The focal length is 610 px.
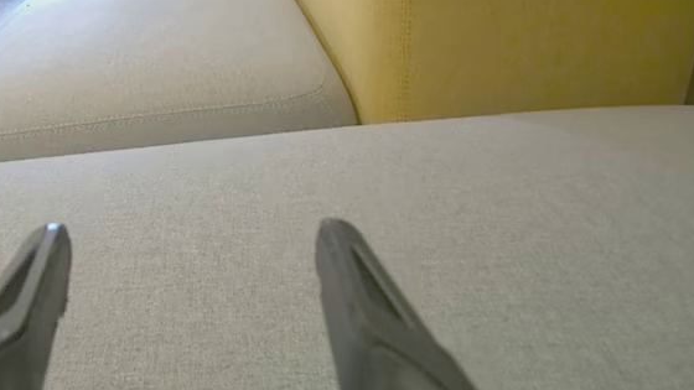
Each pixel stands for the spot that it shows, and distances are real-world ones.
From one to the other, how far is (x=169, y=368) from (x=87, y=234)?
0.419 feet

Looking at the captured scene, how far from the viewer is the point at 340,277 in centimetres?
9.8

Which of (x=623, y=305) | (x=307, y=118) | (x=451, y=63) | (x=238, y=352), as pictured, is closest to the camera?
(x=238, y=352)

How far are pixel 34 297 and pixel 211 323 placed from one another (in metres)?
0.212

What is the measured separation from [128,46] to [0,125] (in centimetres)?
21.5

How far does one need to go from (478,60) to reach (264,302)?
1.368 ft

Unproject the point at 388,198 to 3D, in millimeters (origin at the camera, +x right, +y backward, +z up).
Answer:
(23, -389, -2)

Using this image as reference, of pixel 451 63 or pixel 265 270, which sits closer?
pixel 265 270

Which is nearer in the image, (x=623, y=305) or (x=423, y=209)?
(x=623, y=305)

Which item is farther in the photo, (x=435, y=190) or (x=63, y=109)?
(x=63, y=109)

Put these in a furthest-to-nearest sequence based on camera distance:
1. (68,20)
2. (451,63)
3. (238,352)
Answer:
(68,20), (451,63), (238,352)

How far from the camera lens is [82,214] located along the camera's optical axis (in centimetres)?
37.0

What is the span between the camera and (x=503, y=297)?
31.1 cm

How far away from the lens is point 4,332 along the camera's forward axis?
72 mm

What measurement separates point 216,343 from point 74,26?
0.775 meters

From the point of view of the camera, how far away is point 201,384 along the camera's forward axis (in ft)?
0.838

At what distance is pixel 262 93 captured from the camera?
68.8cm

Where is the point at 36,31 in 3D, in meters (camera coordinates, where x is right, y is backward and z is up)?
(-0.479, -0.873, 0.260)

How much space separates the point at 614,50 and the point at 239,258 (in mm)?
478

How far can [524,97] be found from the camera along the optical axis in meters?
0.664

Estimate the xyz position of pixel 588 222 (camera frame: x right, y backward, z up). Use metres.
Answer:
(0.126, -0.372, -0.015)

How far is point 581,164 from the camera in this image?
1.426ft

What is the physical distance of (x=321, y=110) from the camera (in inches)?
27.90
